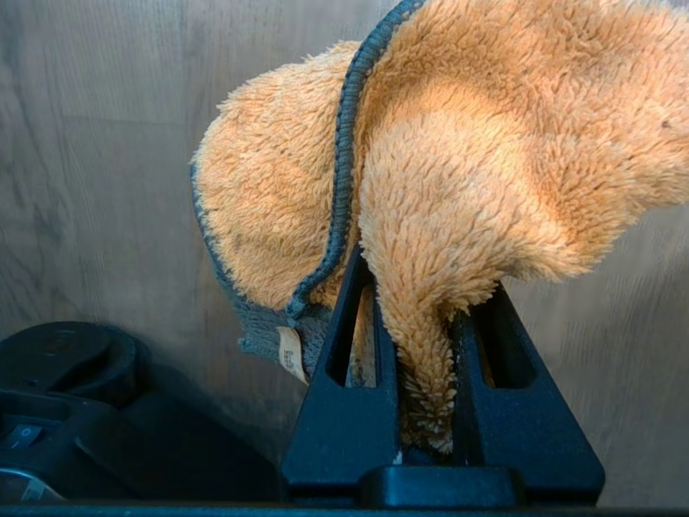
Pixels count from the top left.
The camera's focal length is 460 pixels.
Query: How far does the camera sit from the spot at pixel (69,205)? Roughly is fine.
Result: Close to 0.50 m.
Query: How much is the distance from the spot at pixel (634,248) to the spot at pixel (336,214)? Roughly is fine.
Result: roughly 0.43 m
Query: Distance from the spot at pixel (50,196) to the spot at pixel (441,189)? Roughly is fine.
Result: My estimate is 0.53 m.
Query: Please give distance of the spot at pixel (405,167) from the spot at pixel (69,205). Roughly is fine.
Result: The distance is about 0.51 m.
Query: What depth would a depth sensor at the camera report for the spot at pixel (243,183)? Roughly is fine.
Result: It's 0.12 m away.
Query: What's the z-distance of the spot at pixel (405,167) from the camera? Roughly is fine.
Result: Maybe 0.09 m.
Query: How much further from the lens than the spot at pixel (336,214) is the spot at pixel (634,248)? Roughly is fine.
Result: It's 0.32 m farther away.
